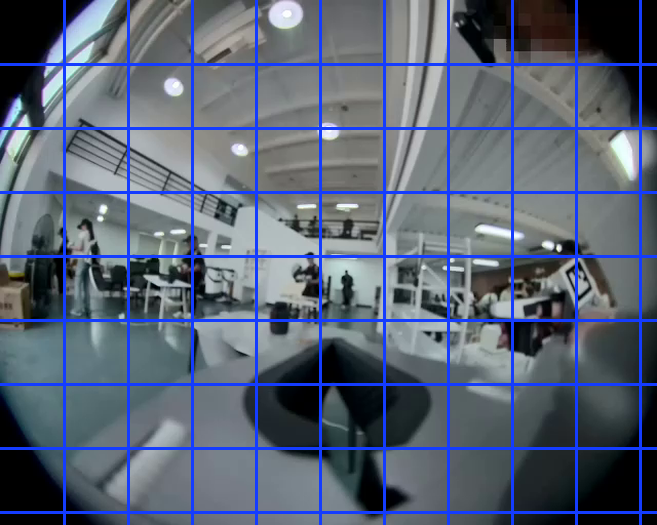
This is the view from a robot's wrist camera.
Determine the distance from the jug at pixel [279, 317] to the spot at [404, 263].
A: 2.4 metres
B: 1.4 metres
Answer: A
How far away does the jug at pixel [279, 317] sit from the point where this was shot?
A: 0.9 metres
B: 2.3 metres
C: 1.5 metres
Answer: A
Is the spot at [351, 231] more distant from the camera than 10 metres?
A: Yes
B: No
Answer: B
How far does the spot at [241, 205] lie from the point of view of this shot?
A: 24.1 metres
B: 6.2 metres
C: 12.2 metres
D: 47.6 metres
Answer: B
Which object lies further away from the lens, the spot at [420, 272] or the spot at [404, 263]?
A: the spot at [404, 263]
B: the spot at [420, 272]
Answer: A
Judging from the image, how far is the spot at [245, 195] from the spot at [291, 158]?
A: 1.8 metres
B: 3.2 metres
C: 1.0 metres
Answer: B
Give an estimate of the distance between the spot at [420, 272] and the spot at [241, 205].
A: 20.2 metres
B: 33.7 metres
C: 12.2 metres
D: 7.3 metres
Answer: D
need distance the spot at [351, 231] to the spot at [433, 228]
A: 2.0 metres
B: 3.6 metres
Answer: B
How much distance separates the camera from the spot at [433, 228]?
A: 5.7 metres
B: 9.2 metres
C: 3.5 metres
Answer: C
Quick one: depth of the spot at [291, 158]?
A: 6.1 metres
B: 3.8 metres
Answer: A
